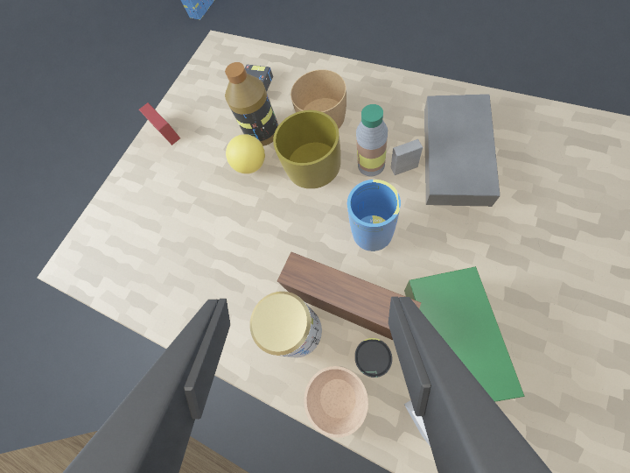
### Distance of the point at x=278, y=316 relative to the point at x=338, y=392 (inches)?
6

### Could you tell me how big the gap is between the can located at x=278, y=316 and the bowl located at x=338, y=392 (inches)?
1

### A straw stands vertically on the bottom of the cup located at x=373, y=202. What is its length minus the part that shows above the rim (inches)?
4

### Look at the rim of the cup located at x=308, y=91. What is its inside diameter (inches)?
4

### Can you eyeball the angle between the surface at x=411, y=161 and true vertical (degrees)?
0

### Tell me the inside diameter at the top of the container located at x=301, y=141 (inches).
4

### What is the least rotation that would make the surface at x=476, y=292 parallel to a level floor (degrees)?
0

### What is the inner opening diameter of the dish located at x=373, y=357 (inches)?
2

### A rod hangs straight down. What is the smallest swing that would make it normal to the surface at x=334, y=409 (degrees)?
0

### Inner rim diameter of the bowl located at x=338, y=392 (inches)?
3

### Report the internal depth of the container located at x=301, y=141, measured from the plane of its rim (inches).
3

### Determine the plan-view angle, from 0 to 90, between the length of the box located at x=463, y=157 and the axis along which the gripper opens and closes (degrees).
84

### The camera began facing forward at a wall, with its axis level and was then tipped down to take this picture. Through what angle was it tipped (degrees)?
67

